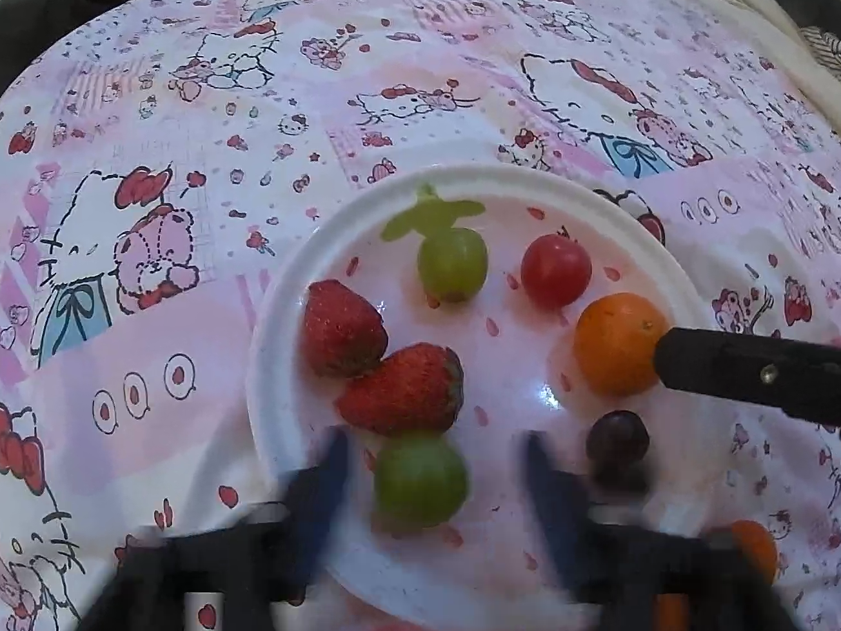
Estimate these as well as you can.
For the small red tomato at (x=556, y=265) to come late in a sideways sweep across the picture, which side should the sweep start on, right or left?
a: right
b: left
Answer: b
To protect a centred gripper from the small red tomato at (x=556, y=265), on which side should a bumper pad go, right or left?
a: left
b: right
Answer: b
